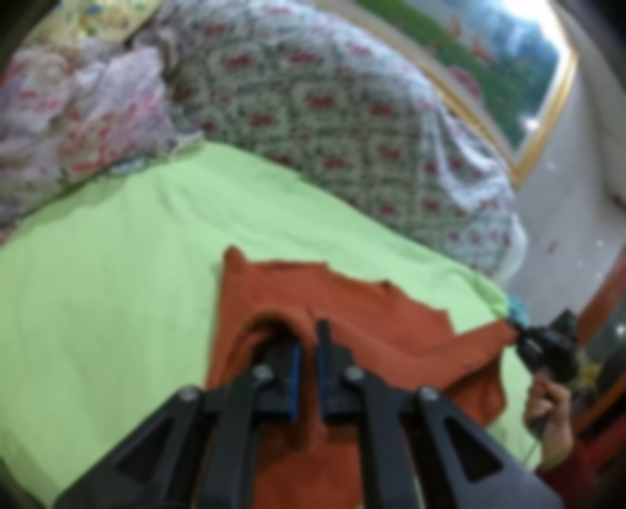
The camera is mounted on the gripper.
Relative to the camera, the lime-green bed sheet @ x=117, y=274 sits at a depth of 20 cm.
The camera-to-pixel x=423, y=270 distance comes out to 59 cm.
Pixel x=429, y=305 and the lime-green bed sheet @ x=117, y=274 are 56 cm apart.
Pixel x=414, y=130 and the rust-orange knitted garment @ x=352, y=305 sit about 39 cm from each other.
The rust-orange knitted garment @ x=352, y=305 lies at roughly 37 cm from the camera.
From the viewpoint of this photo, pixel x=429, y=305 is 48 cm away.
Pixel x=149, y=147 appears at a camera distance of 31 cm.
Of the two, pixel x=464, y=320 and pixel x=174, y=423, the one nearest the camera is pixel x=174, y=423.
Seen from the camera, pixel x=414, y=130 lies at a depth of 43 cm.
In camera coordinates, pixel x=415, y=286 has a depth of 50 cm.
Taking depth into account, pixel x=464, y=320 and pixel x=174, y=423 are 64 cm apart.
